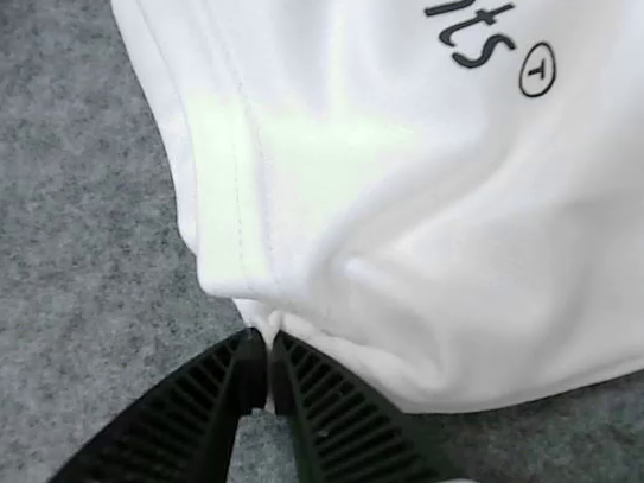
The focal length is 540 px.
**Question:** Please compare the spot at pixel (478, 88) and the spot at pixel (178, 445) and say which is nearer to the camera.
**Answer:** the spot at pixel (178, 445)

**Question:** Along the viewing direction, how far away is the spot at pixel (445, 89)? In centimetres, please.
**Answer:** 12.6 cm

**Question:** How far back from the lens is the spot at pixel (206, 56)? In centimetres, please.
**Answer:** 13.2 cm

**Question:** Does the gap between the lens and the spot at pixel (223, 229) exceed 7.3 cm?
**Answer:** yes

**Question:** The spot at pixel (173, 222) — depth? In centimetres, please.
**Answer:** 13.9 cm

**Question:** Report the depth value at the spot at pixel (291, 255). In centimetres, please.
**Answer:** 12.3 cm

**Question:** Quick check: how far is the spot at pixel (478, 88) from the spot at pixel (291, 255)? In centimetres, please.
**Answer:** 5.7 cm

